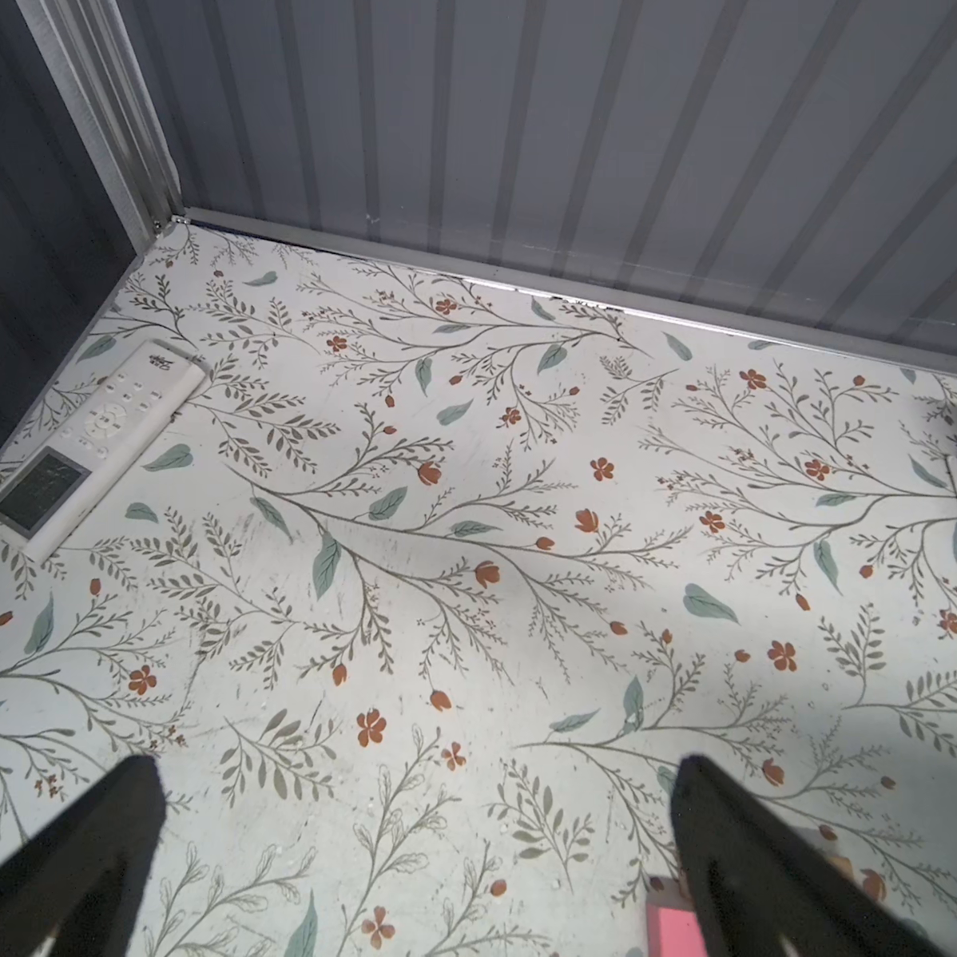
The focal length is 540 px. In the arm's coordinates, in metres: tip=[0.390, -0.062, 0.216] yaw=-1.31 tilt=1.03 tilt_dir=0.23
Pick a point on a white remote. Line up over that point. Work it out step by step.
White remote: at (108, 432)
Spot straight below the gripper: (396, 818)
Gap right in the picture ≈ -0.190 m
Gap up in the picture ≈ 0.202 m
Picture right, in the arm's axes = (cos(yaw), sin(yaw)) = (cos(-1.31), sin(-1.31)) = (0.258, -0.966)
Picture up, in the arm's axes = (-sin(yaw), cos(yaw)) = (0.966, 0.258)
Move = gap right × picture right + gap up × picture up = -0.190 × (0.258, -0.966) + 0.202 × (0.966, 0.258) = (0.146, 0.236) m
Goal = tip + move = (0.390, -0.062) + (0.146, 0.236) = (0.536, 0.174) m
Length of the move = √(0.146² + 0.236²) = 0.278 m
Lined up before moving (within 0.02 m)? 0.278 ≥ 0.02, so no
